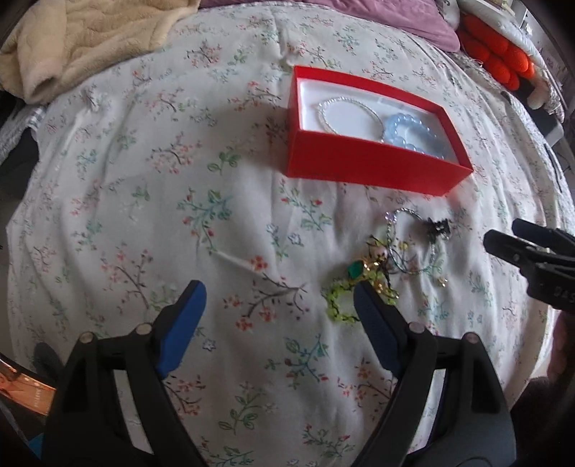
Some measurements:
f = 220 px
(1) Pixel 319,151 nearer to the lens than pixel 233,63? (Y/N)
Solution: Y
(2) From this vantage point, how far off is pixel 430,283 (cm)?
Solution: around 16 centimetres
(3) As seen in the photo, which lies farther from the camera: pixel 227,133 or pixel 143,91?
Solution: pixel 143,91
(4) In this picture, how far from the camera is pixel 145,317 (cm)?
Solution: around 13 centimetres
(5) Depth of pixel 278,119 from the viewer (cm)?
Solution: around 20 centimetres
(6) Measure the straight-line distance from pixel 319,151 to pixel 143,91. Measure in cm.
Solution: around 28 centimetres
